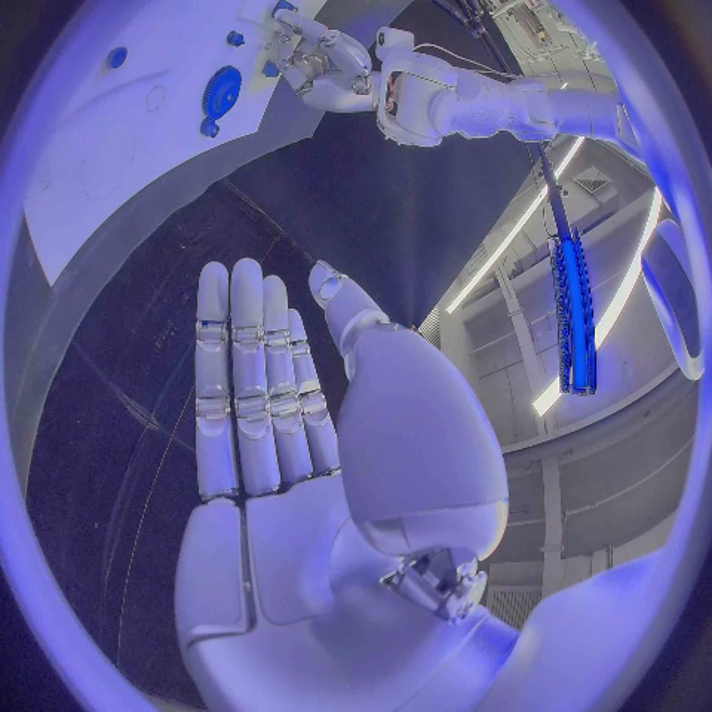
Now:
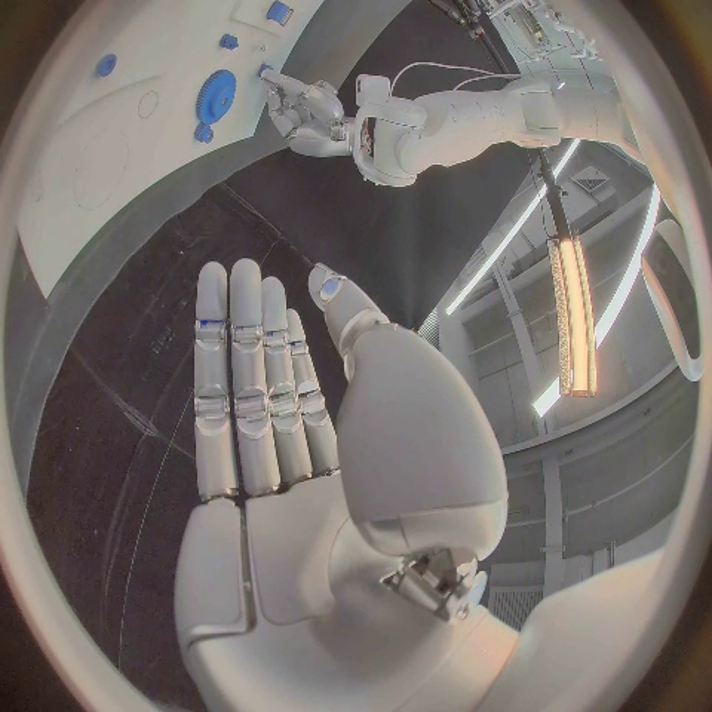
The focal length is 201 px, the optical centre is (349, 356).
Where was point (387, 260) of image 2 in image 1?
[389, 258]
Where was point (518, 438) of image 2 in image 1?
[518, 437]
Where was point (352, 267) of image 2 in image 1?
[353, 266]
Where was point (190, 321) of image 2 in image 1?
[192, 315]
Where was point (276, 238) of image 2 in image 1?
[278, 235]
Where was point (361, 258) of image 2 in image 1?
[362, 256]
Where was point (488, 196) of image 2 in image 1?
[489, 196]
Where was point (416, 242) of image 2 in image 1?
[417, 240]
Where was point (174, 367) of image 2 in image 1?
[176, 361]
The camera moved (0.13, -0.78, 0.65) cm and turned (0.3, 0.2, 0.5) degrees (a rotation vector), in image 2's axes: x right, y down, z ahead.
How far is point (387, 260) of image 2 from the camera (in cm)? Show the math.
In image 1: (389, 258)
Lens distortion: too large to triangulate
Depth by eye: about 109.2 cm
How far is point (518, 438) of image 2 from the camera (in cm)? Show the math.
In image 1: (518, 437)
Lens distortion: too large to triangulate
Depth by eye: about 171.4 cm
